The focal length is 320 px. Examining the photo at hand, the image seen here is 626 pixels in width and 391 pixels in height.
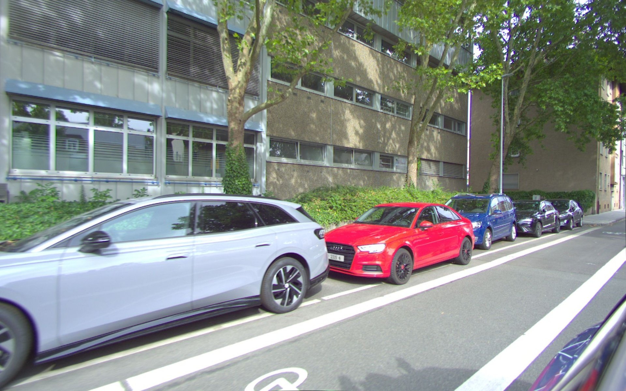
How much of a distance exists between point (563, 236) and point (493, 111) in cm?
2397

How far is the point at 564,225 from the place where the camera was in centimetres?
1662

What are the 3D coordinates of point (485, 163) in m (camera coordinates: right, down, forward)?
(18.09, -2.80, 33.06)

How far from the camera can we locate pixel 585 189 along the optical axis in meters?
23.2

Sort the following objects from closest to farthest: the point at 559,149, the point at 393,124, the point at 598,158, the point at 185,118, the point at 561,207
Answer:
the point at 185,118 → the point at 561,207 → the point at 393,124 → the point at 598,158 → the point at 559,149

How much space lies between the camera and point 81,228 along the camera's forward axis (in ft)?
9.79

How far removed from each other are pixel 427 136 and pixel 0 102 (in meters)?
23.9

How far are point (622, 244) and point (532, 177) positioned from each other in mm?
22820

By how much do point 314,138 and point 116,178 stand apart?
9.63 metres

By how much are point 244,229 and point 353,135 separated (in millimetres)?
16160

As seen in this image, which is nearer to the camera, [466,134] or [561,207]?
[561,207]

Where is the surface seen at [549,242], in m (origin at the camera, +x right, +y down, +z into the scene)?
(7.91, 1.62, 10.65)

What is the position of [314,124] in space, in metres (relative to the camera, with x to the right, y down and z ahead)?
(0.30, -3.46, 17.38)

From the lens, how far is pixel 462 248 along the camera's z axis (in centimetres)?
728

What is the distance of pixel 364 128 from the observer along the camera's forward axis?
2009 centimetres

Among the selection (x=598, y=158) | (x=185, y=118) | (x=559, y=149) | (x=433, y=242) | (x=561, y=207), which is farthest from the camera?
(x=559, y=149)

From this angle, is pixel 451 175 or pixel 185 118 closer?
pixel 185 118

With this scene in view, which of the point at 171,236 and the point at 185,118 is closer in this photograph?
the point at 171,236

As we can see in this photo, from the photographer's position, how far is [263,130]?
1413 cm

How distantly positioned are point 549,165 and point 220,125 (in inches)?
1172

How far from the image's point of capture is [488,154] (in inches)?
1295

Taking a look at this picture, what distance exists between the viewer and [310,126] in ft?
56.4

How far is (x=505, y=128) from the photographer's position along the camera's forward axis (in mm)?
20003
